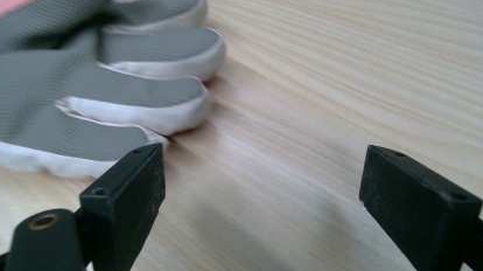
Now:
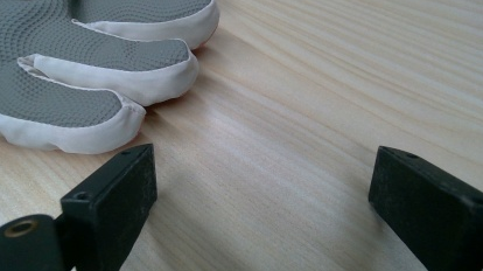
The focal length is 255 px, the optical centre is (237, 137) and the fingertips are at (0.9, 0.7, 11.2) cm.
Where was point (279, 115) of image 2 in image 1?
[283, 136]
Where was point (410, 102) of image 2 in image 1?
[400, 118]
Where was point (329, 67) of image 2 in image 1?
[326, 88]
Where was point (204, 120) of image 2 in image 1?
[218, 145]
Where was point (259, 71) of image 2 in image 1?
[264, 96]
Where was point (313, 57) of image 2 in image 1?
[311, 80]
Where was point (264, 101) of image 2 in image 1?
[270, 123]
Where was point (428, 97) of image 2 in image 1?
[416, 112]
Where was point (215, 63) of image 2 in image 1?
[224, 90]
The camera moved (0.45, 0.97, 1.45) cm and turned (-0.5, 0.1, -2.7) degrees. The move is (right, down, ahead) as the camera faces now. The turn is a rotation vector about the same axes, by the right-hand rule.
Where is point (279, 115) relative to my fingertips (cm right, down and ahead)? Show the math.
Same point in image 1: (283, 136)
Lens distortion: small
With the camera's turn undone = (283, 136) rotated by (0.5, -0.1, 2.7) degrees = (283, 136)
Shift in y = 136 - 115 = 21 px
Pixels from centre = 136 - 137 = -1 px
Depth = (focal length * move down - pixels from centre * move ahead) / shift = (255 * 0.97 - (-1) * 1.45) / 21 = (247.35 - (-1.45)) / 21 = 248.8 / 21 = 11.8 cm
Right of the camera = (x - centre x) * depth / focal length = (279 - 237) * 11.8 / 255 = 1.9 cm
Down from the camera = (y - centre y) * depth / focal length = (115 - 137) * 11.8 / 255 = -1.0 cm
Offset = (right, down, depth) - fingertips = (1.9, -1.0, 11.8) - (0.9, 0.7, 11.2) = (1.0, -1.7, 0.6) cm
Between the fingers? maybe
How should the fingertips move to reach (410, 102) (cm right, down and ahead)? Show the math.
Same point in image 1: (400, 118)
Lens distortion: small
With the camera's turn undone = (400, 118) rotated by (0.5, -0.1, 2.7) degrees = (400, 123)
Shift in y = 123 - 102 = 21 px
Pixels from centre = 123 - 137 = -14 px
Depth = (focal length * move down - pixels from centre * move ahead) / shift = (255 * 0.97 - (-14) * 1.45) / 21 = (247.35 - (-20.3)) / 21 = 267.65 / 21 = 12.7 cm
Right of the camera = (x - centre x) * depth / focal length = (410 - 237) * 12.7 / 255 = 8.6 cm
Down from the camera = (y - centre y) * depth / focal length = (102 - 137) * 12.7 / 255 = -1.7 cm
Offset = (right, down, depth) - fingertips = (8.6, -1.7, 12.7) - (0.9, 0.7, 11.2) = (7.7, -2.4, 1.5) cm
Between the fingers? no
